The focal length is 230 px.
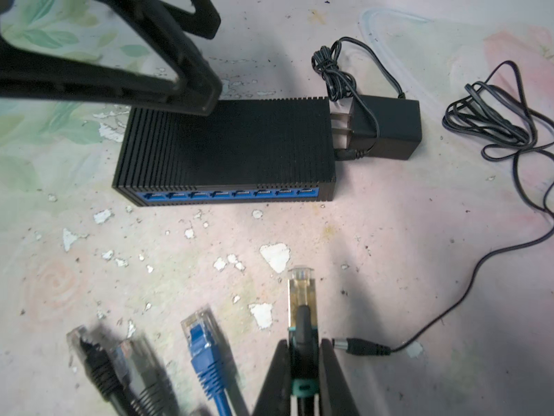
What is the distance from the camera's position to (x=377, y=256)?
0.504 feet

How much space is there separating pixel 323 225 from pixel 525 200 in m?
0.154

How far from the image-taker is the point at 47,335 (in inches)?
6.15

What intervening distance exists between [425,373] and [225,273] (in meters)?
0.136

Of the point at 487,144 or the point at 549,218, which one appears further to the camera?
the point at 487,144

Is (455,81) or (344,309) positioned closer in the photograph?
(344,309)

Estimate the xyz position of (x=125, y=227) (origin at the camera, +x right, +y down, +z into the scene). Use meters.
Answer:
(-0.105, 0.014, 0.177)

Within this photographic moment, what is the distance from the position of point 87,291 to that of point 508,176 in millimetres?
313

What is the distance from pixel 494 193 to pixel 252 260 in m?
0.188

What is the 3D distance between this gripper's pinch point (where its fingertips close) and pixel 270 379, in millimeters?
23

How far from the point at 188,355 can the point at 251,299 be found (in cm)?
4.7

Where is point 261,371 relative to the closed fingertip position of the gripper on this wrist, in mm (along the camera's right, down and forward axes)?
(-18, 36, 45)

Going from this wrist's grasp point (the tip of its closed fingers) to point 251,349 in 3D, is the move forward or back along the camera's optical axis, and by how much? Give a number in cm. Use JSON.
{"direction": "forward", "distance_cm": 5.0}

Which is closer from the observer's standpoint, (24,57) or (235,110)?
(24,57)

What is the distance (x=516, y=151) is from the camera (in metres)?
0.173

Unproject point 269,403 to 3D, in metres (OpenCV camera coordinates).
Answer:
(-0.002, 0.051, 0.063)

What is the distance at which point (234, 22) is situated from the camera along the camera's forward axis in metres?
0.248

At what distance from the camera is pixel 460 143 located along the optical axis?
18.0 centimetres

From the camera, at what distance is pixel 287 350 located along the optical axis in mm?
84

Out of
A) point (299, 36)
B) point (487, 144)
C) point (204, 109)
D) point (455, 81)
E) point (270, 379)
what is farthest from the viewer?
point (299, 36)

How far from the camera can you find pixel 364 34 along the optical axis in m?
0.231

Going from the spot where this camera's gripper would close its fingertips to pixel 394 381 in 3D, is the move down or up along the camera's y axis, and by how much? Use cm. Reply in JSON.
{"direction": "down", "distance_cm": 4.2}

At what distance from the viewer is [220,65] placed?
0.227 meters

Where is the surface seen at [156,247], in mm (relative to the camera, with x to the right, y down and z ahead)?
(-81, 26, 170)

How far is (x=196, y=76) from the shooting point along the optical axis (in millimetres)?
96

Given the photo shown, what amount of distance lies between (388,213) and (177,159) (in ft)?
0.493

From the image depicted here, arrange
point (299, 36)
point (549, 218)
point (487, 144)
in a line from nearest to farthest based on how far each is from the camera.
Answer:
point (549, 218), point (487, 144), point (299, 36)
